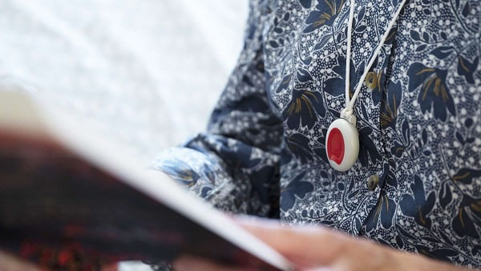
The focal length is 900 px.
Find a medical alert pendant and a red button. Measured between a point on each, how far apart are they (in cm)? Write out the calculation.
Medical alert pendant: pixel (342, 143), depth ~ 69.0 cm
Red button: pixel (335, 146), depth ~ 69.8 cm
Gap across the image ~ 0.5 cm
Depth gap = 69.8 - 69.0 = 0.8 cm
Straight-line distance = sqrt(gap across the image**2 + depth gap**2) = sqrt(0.5**2 + 0.8**2) = 0.9 cm
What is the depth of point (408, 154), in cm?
65.3
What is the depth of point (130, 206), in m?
0.48
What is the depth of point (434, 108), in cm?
62.1
